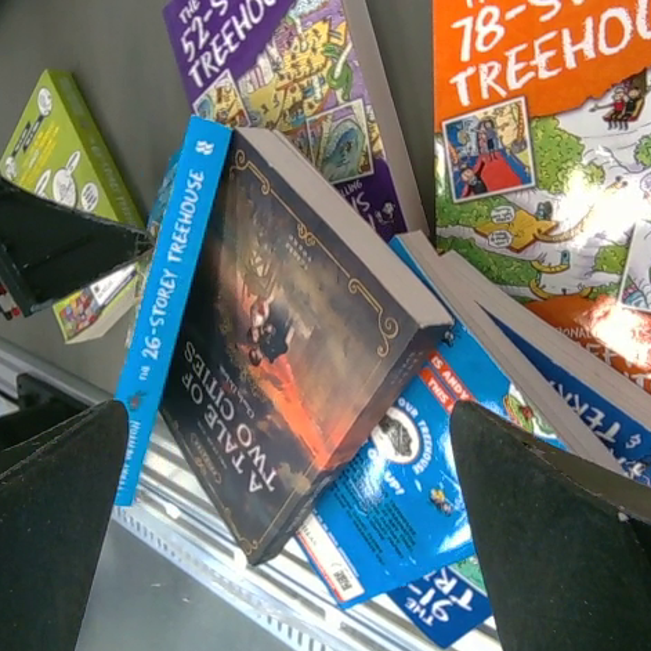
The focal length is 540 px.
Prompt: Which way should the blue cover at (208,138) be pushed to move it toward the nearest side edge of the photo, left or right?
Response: Left

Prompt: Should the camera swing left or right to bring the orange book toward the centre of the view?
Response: Right

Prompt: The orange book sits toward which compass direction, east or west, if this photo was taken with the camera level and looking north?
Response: East

